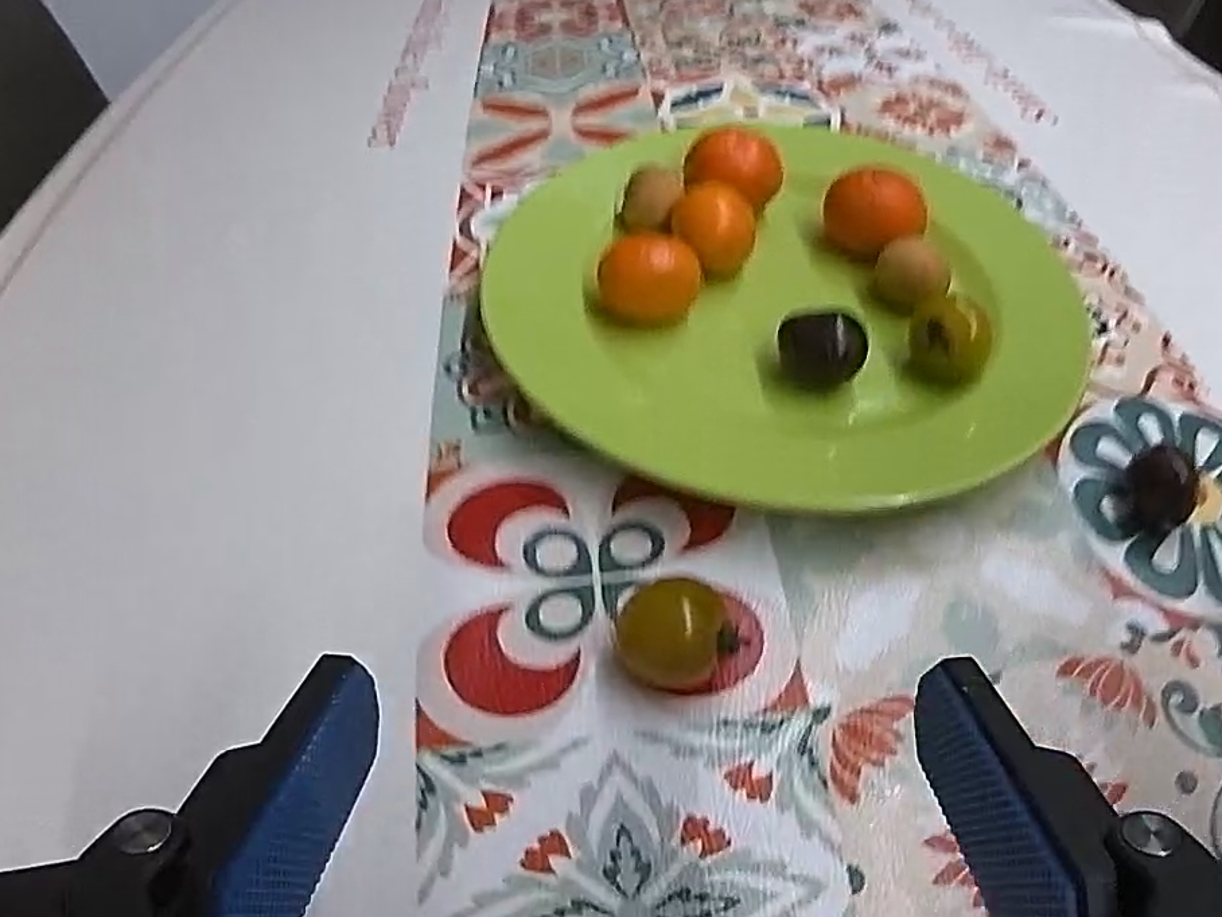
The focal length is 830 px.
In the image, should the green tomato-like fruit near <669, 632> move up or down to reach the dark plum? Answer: Up.
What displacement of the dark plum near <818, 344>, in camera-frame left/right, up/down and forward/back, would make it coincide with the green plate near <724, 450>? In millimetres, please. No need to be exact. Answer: Left by 32 mm, down by 33 mm, back by 18 mm.
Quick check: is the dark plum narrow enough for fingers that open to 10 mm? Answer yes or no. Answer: No.
